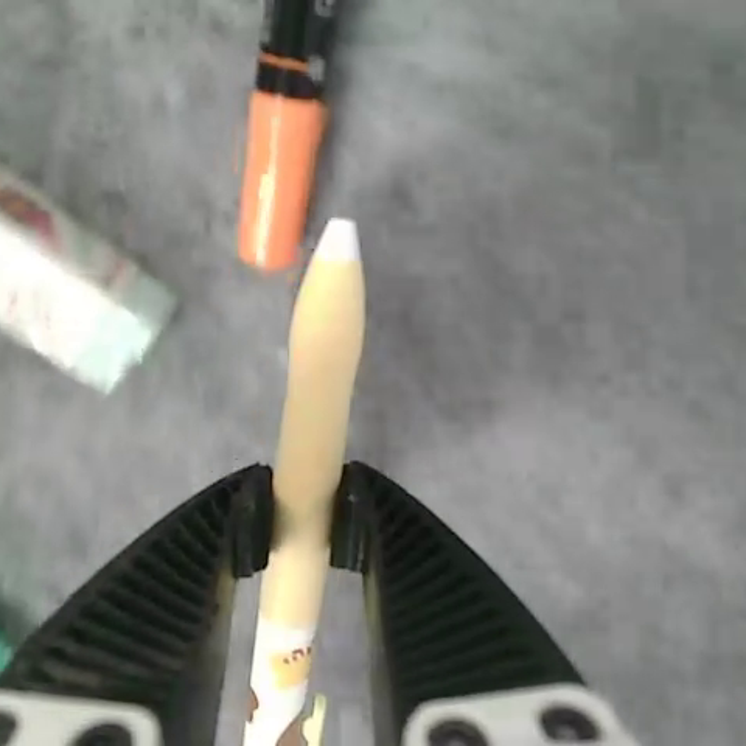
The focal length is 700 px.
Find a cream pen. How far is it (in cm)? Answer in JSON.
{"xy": [316, 373], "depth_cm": 11.2}
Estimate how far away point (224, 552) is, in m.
0.10
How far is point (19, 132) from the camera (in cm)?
10.9
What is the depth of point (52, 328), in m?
0.11
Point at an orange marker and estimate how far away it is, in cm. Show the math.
Pixel: (280, 173)
Opposite edges: (247, 130), (323, 137)
Span in pixels = √((323 − 247)² + (137 − 130)²) = 76 px
Actual span ≈ 1.1 cm
Depth = focal length × actual span / span in pixels = 700 × 1.1 / 76 = 10.1 cm
